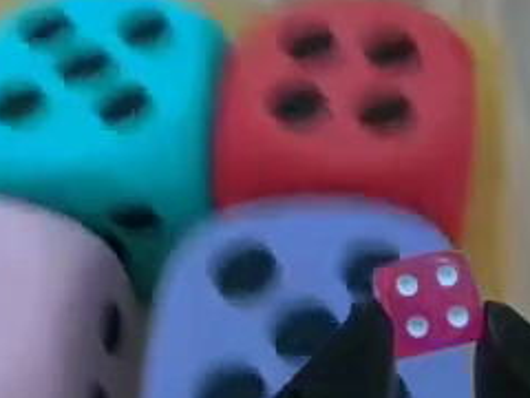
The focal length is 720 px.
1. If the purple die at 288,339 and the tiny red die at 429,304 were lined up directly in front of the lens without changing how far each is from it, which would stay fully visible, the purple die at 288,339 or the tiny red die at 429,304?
the tiny red die
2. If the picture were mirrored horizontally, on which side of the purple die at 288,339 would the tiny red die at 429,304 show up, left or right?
left
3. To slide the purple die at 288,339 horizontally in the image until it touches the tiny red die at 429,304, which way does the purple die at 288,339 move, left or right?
right
